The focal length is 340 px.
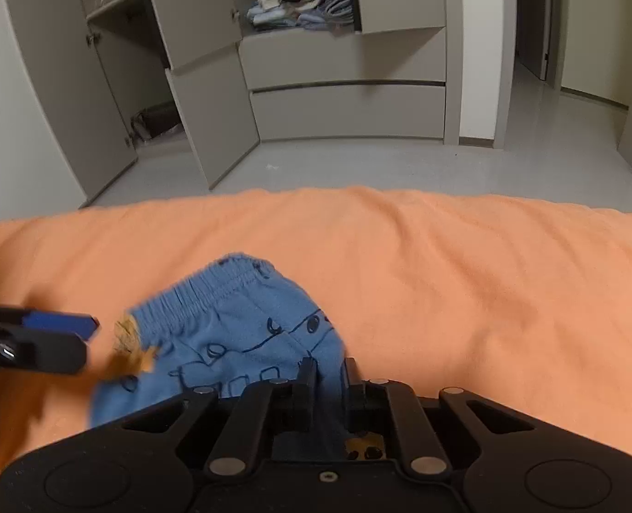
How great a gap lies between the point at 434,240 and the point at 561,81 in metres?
3.296

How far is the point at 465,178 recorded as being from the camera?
51.01 inches

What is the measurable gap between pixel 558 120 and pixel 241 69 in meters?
1.951

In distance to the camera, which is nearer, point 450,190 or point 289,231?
point 289,231

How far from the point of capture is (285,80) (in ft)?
4.756

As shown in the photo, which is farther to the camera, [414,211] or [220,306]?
[414,211]

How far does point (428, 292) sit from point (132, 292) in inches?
9.21

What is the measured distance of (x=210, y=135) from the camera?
4.508 ft

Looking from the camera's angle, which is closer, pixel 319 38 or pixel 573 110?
pixel 319 38

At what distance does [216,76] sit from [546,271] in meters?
1.489

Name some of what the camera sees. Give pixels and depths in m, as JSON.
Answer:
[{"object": "bedsheet", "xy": [486, 290], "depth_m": 0.197}, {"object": "grey floor", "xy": [371, 165], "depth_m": 1.425}, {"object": "pants", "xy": [241, 331], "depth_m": 0.170}]

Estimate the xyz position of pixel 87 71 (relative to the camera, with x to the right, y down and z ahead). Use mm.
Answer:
(-1226, -1022, 1336)

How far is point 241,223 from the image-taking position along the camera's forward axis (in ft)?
0.965

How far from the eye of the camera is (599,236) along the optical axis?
0.690ft

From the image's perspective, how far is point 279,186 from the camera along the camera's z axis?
4.619 ft

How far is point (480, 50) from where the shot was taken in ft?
3.637

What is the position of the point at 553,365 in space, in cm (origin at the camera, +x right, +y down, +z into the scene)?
(13.6, 5.9, 15.4)

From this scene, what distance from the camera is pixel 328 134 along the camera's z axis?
5.302ft
